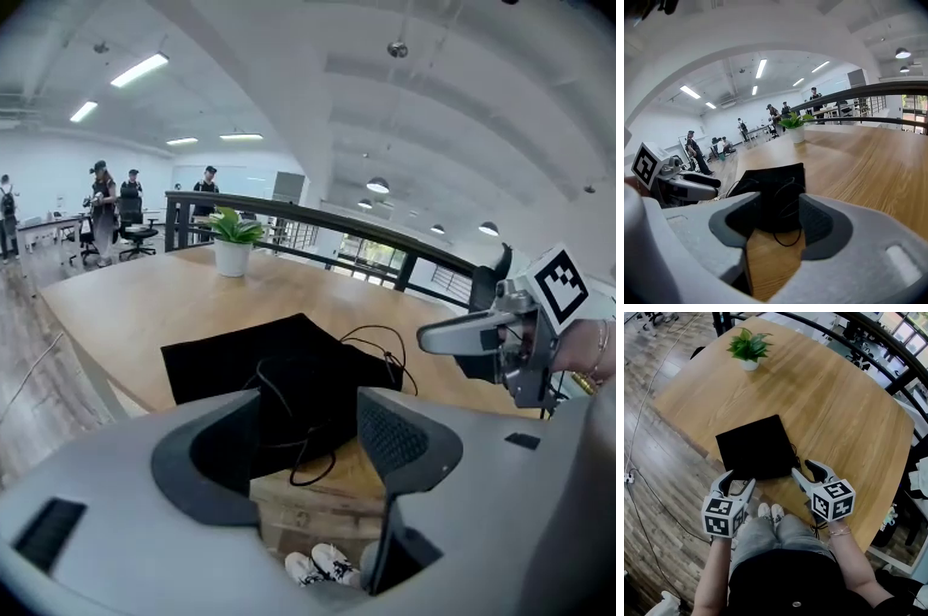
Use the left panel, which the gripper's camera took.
i need the depth for the bag at 274,367
Report lengths in millimeters. 221 mm.
Measure the surface at 212,296 to the bag at 274,367, straight line. Report lengths in millimeters. 238 mm.
camera to the surface at 212,296 distance pls
Report lengths in millimeters. 364 mm.
What distance is the surface at 294,264 from the camera at (millimeters)? 794 mm.
What's the depth of the surface at 364,335 in this frame (millimeters)? 372 mm.
Ranking the surface at 448,371 and the surface at 176,283 by distance from the camera, which comes out farther? The surface at 176,283.
camera to the surface at 342,321 distance pls
Report lengths in millimeters. 401 mm.
In this picture, how far from the camera is the surface at 276,390 (millimeters)? 189 mm.
